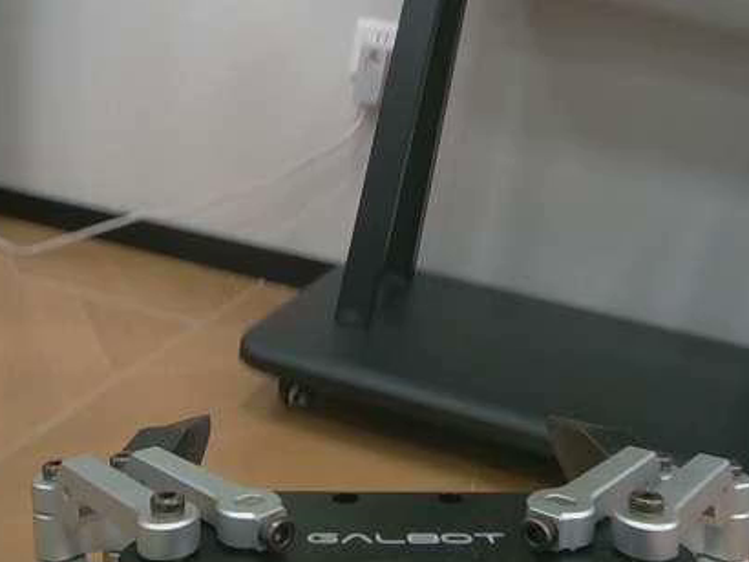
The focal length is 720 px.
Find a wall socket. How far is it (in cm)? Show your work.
Location: (373, 33)
Edges: (364, 107), (377, 20)
Size in the image = sqrt((377 - 364)**2 + (107 - 20)**2) = 88 px
Physical size ~ 13.1 cm
Distance from the camera = focal length * physical size / size in the image = 720 * 13.1 / 88 = 107.2 cm
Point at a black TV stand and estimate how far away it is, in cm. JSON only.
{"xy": [486, 362], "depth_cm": 78.1}
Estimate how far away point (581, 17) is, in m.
0.987
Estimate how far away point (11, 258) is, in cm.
111.9
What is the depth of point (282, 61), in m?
1.115
